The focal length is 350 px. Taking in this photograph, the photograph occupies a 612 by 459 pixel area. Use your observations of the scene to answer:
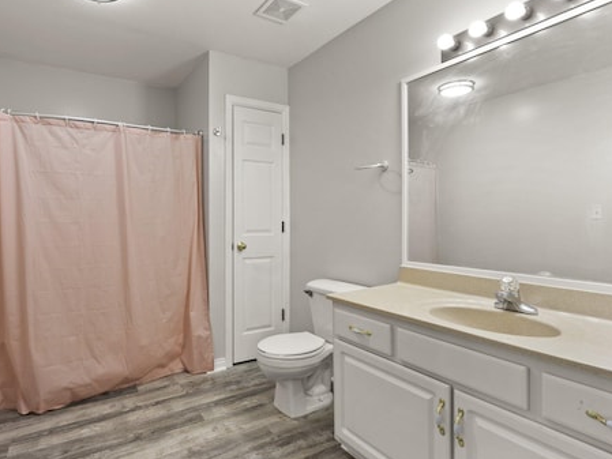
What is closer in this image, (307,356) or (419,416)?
(419,416)

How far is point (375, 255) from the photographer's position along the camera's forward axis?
223 centimetres

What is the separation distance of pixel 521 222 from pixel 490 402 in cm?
78

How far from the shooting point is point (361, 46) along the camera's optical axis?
89.2 inches

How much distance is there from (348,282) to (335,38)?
1712mm

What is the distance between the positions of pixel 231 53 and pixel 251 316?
6.85ft

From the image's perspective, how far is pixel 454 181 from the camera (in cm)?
185

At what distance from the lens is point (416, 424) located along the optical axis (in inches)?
56.0

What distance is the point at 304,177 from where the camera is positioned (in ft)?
9.12

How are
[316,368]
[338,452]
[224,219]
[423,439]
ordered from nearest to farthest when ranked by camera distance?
[423,439]
[338,452]
[316,368]
[224,219]

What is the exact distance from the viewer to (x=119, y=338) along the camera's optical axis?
2.31 meters

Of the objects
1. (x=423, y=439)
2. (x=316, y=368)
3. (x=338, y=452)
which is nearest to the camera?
(x=423, y=439)

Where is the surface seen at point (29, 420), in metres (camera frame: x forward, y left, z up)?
(1.92, 1.65, -1.14)

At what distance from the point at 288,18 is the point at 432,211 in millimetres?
1493

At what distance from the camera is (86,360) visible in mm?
2165

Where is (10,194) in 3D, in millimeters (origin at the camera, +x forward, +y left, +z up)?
(1903, 1837, 218)

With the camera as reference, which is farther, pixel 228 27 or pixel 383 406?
pixel 228 27

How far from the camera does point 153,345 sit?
96.9 inches

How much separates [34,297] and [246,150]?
177 centimetres

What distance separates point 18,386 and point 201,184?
69.5 inches

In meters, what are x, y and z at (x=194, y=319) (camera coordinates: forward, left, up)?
(2.58, 0.86, -0.68)

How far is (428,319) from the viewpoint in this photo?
1386 millimetres
